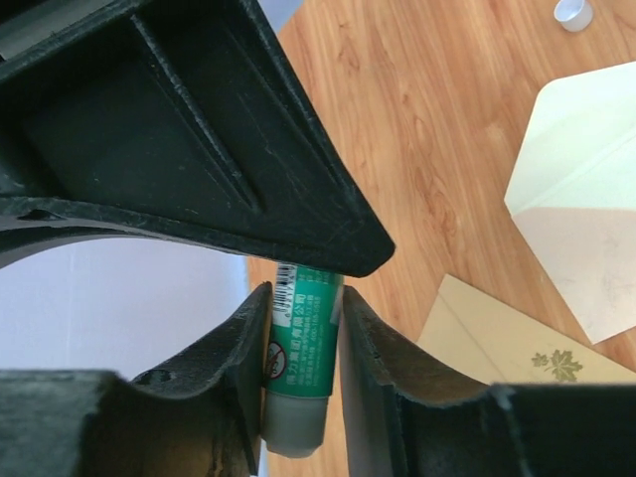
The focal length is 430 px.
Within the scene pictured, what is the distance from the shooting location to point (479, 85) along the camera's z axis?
39.1 centimetres

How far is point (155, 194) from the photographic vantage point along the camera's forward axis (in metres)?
0.095

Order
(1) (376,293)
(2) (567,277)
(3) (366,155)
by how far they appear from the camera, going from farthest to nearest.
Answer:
(3) (366,155), (1) (376,293), (2) (567,277)

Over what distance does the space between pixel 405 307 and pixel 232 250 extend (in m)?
0.344

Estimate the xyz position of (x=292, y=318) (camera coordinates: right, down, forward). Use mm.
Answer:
(-7, 21, 111)

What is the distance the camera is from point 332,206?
0.106 m

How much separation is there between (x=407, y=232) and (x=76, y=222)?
0.370m

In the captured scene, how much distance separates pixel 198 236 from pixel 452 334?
1.080 ft

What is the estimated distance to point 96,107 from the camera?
0.092 m

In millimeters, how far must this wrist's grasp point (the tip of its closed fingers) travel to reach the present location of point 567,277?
250

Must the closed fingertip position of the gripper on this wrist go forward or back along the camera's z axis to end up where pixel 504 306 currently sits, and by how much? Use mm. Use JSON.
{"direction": "forward", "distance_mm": 198}

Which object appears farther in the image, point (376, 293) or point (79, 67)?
point (376, 293)

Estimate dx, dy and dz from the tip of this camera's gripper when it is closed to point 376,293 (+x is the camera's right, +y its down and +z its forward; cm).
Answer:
(6.5, 3.9, 30.4)

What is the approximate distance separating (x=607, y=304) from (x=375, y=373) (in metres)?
0.288

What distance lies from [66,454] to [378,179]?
457 mm

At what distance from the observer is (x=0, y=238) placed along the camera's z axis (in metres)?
0.115

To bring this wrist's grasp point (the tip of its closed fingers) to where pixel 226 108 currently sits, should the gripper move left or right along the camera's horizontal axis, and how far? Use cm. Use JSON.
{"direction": "left", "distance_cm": 1.7}

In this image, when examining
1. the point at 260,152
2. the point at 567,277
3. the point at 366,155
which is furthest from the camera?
the point at 366,155

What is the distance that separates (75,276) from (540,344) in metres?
0.510

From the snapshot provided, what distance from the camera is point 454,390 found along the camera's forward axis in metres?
0.066

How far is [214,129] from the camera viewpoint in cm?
9.9

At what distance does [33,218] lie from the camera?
0.286 feet

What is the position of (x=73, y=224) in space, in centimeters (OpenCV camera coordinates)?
(-5.3, -0.3, 9.2)

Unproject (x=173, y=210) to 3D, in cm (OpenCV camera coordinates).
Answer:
(-3.3, -0.6, 9.6)

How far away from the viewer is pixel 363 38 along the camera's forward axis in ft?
1.701

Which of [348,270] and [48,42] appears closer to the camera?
[48,42]

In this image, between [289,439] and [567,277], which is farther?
[567,277]
